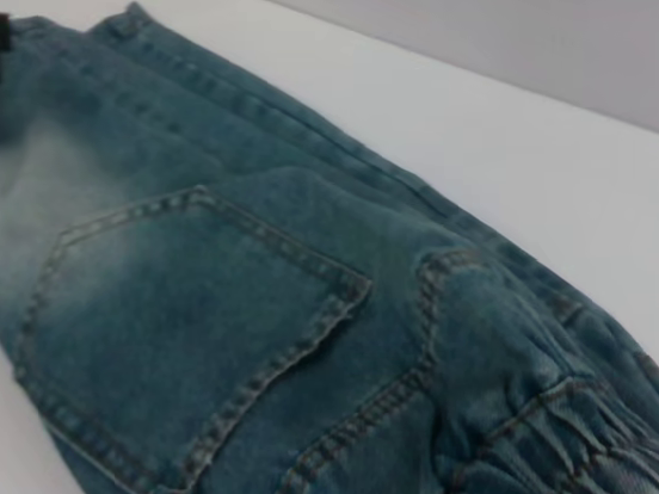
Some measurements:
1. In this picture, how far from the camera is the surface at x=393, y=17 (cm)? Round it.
It's 44 cm away.
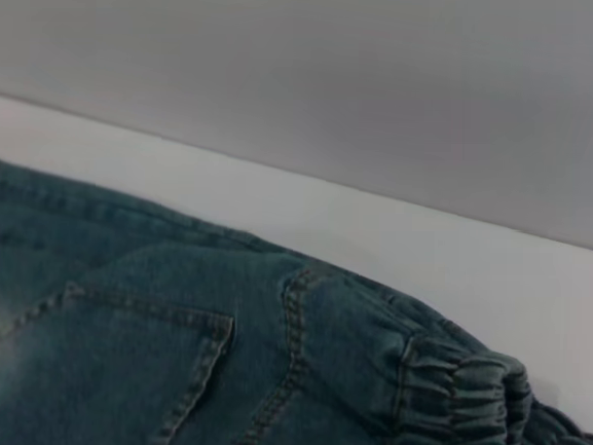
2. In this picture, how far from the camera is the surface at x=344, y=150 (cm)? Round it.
It's 38 cm away.
